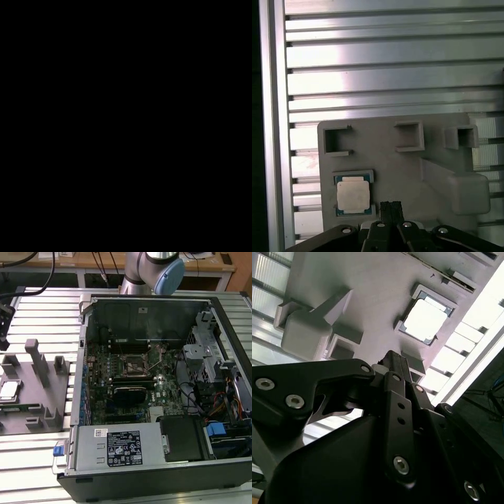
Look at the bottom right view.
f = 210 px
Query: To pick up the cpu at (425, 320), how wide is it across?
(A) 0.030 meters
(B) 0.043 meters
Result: B
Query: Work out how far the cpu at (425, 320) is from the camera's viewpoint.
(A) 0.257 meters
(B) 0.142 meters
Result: A
